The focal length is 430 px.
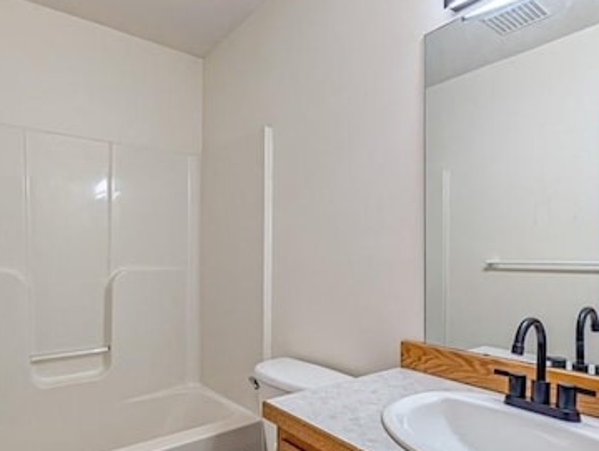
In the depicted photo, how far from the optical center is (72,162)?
2.13 m

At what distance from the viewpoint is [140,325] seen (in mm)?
2251

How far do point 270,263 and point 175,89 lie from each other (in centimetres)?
124

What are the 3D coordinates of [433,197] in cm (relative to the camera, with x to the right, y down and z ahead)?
(40, -7, 131)

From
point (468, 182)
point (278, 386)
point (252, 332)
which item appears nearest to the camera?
point (468, 182)

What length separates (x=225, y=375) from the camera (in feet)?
7.23

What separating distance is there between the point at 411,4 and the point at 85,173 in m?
1.66

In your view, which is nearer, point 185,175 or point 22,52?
point 22,52

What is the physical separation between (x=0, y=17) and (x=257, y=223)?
1463mm

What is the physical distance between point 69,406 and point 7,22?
5.92ft

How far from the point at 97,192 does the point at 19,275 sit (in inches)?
21.3

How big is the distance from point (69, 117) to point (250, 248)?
1098 mm

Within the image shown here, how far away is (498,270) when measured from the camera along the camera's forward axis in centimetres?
115

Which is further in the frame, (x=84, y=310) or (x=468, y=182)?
(x=84, y=310)

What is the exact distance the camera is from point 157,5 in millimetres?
2117

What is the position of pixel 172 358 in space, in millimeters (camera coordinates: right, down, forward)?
(-726, 769, 2338)

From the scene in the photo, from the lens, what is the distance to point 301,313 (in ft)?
5.81

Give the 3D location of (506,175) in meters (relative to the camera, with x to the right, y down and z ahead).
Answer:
(0.55, -0.12, 1.16)

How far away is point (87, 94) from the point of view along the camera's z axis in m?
2.22

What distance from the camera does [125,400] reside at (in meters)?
2.14

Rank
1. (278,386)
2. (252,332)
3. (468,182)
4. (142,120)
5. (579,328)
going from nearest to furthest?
(579,328), (468,182), (278,386), (252,332), (142,120)

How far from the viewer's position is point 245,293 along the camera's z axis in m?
2.10

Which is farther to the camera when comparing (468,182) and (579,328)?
(468,182)
